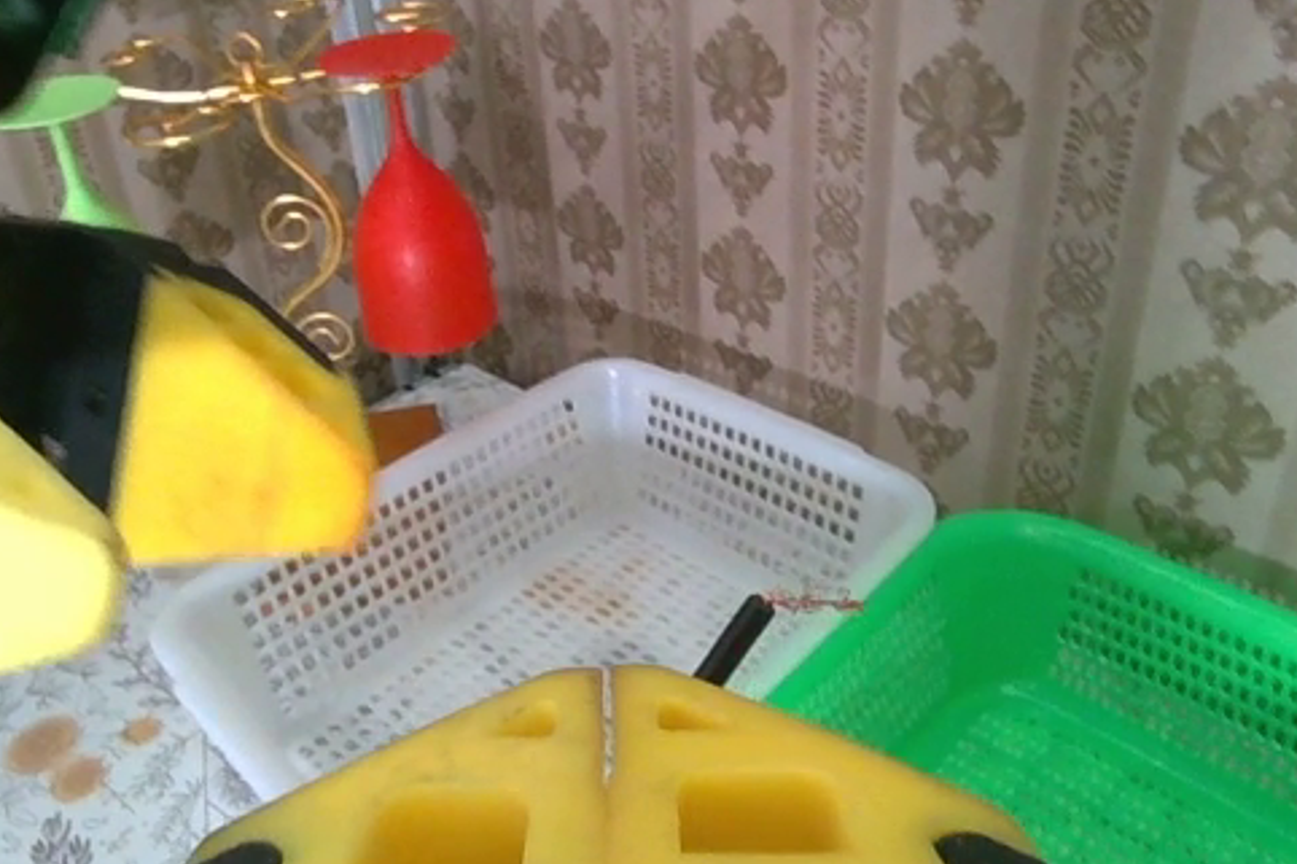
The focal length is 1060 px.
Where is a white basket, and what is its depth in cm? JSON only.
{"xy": [593, 523], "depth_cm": 71.0}
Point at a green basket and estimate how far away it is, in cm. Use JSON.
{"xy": [1214, 763], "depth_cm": 50.2}
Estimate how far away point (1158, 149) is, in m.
0.48
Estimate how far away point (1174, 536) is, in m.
0.54
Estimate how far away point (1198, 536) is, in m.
0.53
